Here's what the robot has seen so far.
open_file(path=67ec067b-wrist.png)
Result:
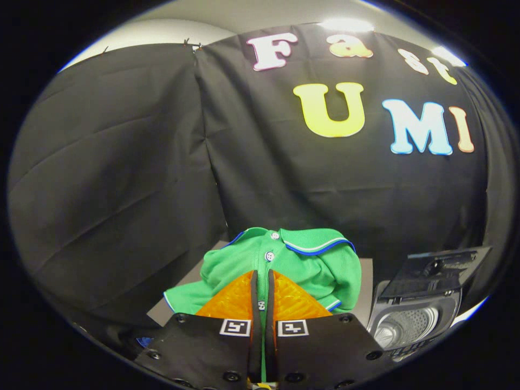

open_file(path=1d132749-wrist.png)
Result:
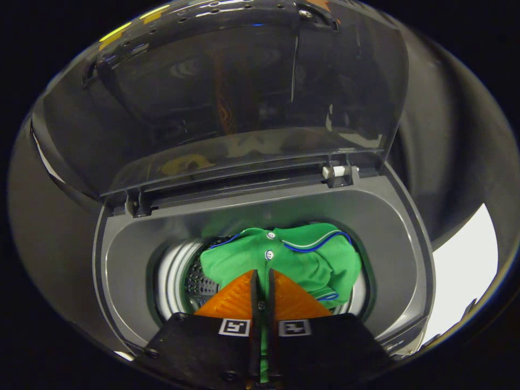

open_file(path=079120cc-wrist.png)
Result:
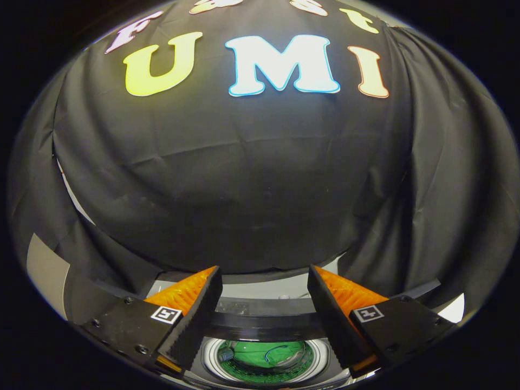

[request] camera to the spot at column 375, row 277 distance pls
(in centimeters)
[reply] The photo places the spot at column 375, row 277 at a depth of 73.3 cm.
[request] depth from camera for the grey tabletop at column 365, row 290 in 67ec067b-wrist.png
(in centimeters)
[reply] Looking through the camera, the grey tabletop at column 365, row 290 in 67ec067b-wrist.png is about 24.6 cm away.
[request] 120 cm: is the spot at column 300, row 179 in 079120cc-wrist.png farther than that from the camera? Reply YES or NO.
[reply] NO
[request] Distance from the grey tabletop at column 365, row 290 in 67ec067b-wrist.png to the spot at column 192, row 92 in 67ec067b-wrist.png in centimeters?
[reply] Measured point to point, the spot at column 192, row 92 in 67ec067b-wrist.png and the grey tabletop at column 365, row 290 in 67ec067b-wrist.png are 108.7 cm apart.
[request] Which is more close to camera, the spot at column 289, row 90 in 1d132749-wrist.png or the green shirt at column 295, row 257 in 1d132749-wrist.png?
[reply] The spot at column 289, row 90 in 1d132749-wrist.png and the green shirt at column 295, row 257 in 1d132749-wrist.png differ in depth, and the closer of them is the spot at column 289, row 90 in 1d132749-wrist.png.
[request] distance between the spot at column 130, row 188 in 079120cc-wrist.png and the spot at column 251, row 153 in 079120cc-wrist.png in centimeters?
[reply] The spot at column 130, row 188 in 079120cc-wrist.png and the spot at column 251, row 153 in 079120cc-wrist.png are 55.8 cm apart.
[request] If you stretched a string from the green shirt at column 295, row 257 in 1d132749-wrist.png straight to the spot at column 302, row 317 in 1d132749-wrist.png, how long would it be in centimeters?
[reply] The direct distance between the green shirt at column 295, row 257 in 1d132749-wrist.png and the spot at column 302, row 317 in 1d132749-wrist.png works out to 7.9 cm.
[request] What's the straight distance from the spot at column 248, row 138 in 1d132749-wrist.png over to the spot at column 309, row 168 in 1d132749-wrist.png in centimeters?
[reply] The segment joining the spot at column 248, row 138 in 1d132749-wrist.png and the spot at column 309, row 168 in 1d132749-wrist.png has a length of 8.0 cm.
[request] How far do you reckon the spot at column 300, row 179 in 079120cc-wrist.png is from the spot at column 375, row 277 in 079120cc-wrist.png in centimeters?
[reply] distance from the spot at column 300, row 179 in 079120cc-wrist.png to the spot at column 375, row 277 in 079120cc-wrist.png is roughly 77.0 cm
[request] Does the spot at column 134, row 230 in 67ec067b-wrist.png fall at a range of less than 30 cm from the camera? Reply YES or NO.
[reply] NO
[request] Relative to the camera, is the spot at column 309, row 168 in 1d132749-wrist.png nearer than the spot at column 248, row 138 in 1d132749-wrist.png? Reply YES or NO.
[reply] NO
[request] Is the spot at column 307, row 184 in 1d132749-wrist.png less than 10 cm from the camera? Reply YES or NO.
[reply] NO
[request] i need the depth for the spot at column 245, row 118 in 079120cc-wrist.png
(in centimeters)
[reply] The distance from the camera to the spot at column 245, row 118 in 079120cc-wrist.png comes out to 54.5 cm.
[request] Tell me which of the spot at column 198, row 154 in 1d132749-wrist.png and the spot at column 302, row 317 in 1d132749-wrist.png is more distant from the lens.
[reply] For the spot at column 198, row 154 in 1d132749-wrist.png versus the spot at column 302, row 317 in 1d132749-wrist.png, the deeper object is the spot at column 198, row 154 in 1d132749-wrist.png.
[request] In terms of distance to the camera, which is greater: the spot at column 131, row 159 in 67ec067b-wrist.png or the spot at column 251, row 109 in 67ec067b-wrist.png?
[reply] From the camera's viewpoint, the farther of the spot at column 131, row 159 in 67ec067b-wrist.png and the spot at column 251, row 109 in 67ec067b-wrist.png is the spot at column 251, row 109 in 67ec067b-wrist.png.
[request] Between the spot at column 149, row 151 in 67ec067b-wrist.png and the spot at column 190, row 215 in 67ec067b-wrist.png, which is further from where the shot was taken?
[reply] Given the spot at column 190, row 215 in 67ec067b-wrist.png and the spot at column 149, row 151 in 67ec067b-wrist.png, the farther one from the lens is the spot at column 190, row 215 in 67ec067b-wrist.png.
